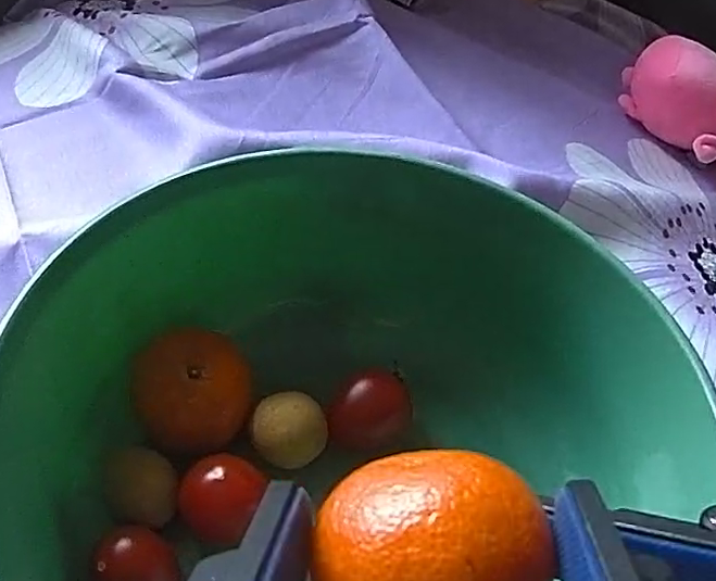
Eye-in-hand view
Q: camera distance: the spot at 347,27 less than the spot at 623,578? Reply YES or NO.
A: NO.
Q: From where this photo was taken, how far away is the spot at 153,335, in centimetres? Reply in plain English.
A: That's 21.7 centimetres.
Q: Now find how far the spot at 375,375 is from the spot at 153,335. Report lengths in centimetres. Reply in plain English.
A: Roughly 7.8 centimetres.
Q: Which one's further back, the spot at 15,396 or the spot at 242,343? Reply in plain English.
A: The spot at 242,343.
Q: How far is the spot at 625,248 from me, looking through this camera, in centimetres? Reply in plain English.
A: I'd say 35.2 centimetres.
Q: Give me the range from the camera to the spot at 375,375. Report lengths in centimetres. Reply in plain English.
A: I'd estimate 23.1 centimetres.
